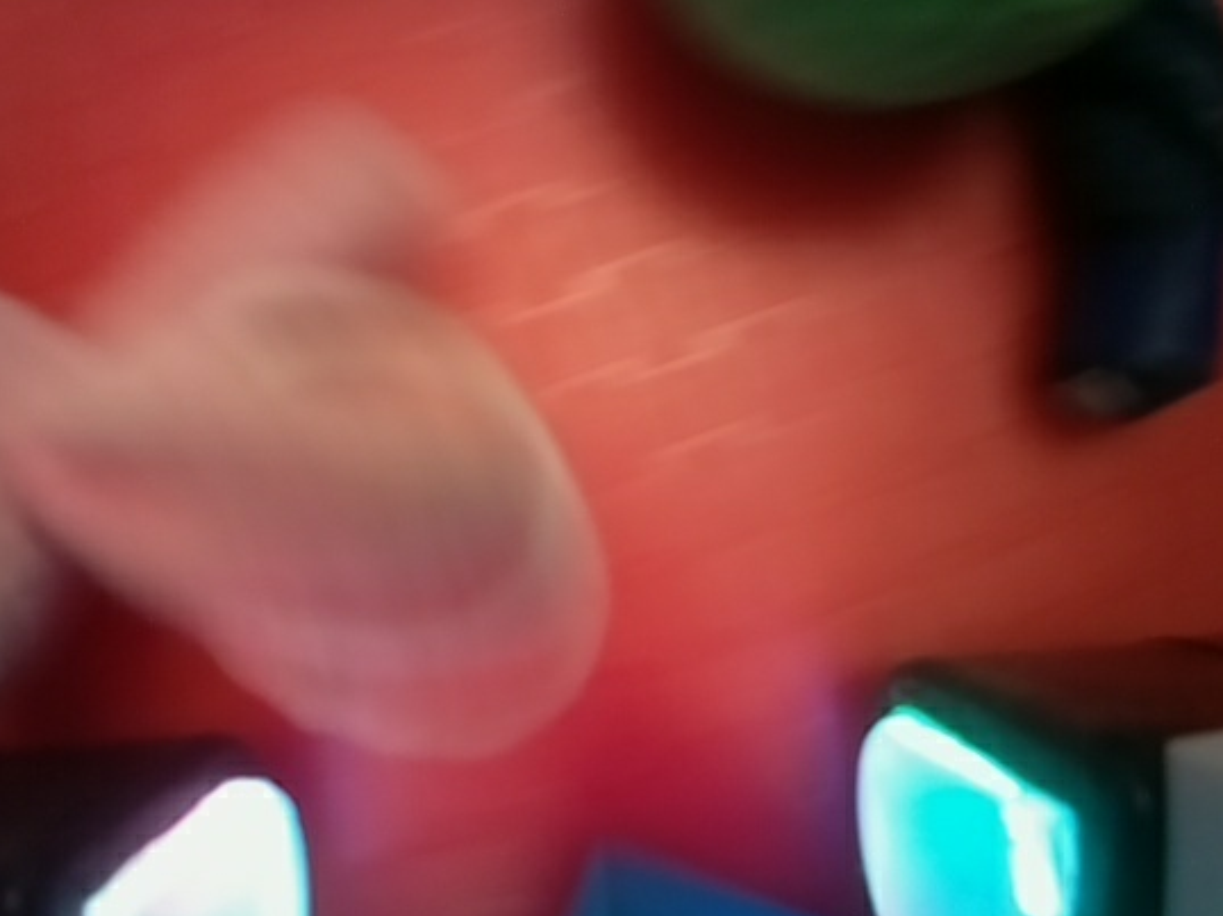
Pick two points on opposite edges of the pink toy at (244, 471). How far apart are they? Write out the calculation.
Physical size: about 4.8 cm
Endpoints: (244, 151), (244, 685)
Size in pixels = 685 - 151 = 534 px
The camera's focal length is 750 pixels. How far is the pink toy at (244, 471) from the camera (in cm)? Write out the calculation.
Depth = focal length * physical size / size in pixels = 750 * 4.8 / 534 = 6.7 cm
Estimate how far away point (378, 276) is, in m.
0.07
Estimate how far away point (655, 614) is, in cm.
6.8
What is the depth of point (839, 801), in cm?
7.0
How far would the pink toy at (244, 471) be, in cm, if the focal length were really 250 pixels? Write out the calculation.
Depth = focal length * physical size / size in pixels = 250 * 4.8 / 534 = 2.2 cm
